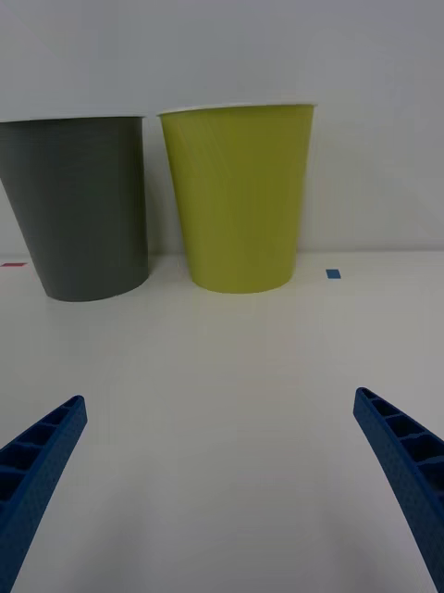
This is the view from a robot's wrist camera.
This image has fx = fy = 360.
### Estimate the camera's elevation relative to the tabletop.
20.7 cm

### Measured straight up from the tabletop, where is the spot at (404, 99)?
23.4 cm

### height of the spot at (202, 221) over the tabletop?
10.0 cm

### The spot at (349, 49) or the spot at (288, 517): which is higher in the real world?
the spot at (349, 49)

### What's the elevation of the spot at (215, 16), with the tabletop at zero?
34.8 cm

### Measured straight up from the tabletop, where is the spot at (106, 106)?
24.7 cm

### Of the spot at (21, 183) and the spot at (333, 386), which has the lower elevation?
the spot at (333, 386)

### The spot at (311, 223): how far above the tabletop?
5.1 cm

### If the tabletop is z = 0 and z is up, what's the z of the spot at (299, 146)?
18.3 cm

